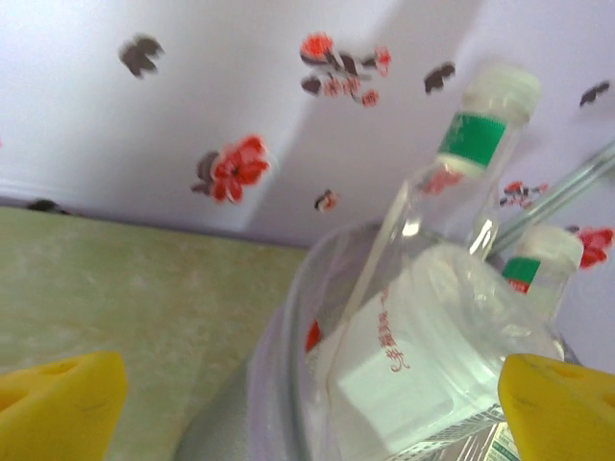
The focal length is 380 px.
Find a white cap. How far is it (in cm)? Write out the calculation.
Pixel: (550, 242)
Edge pixels: (548, 258), (557, 226)
Size in the image = √((557 − 548)² + (258 − 226)²) = 33 px
Actual size ≈ 2.4 cm
Distance = focal length × actual size / size in the image = 380 × 2.4 / 33 = 27.6 cm
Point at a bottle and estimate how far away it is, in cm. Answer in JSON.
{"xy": [545, 261], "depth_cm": 25.9}
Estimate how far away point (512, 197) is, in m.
0.708
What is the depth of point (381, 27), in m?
0.390
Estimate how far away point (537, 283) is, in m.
0.256
